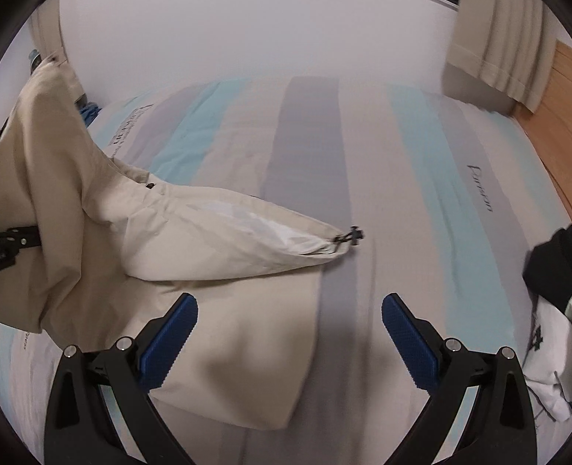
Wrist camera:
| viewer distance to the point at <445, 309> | 0.242 m |
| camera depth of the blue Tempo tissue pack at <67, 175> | Not visible |
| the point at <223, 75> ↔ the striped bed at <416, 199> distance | 0.755 m |
